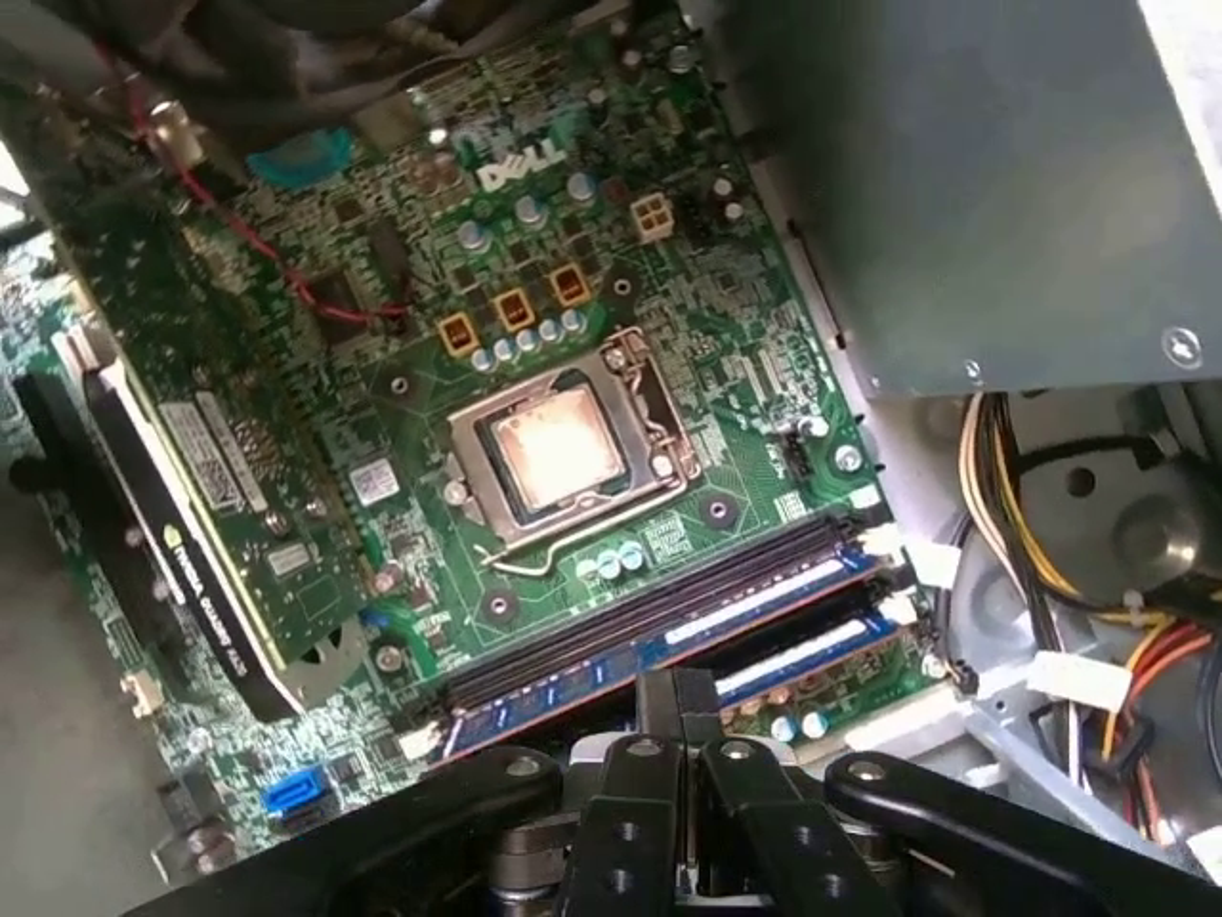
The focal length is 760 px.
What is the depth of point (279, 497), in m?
0.196
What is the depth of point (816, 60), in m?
0.178
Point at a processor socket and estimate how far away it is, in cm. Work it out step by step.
Pixel: (575, 449)
Endpoints: (467, 492), (672, 404)
Span in pixels = √((672 - 467)² + (492 - 404)²) = 223 px
Real span ≈ 6.9 cm
Distance from the camera = focal length × real span / span in pixels = 760 × 6.9 / 223 = 23.5 cm
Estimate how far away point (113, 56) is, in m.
0.135
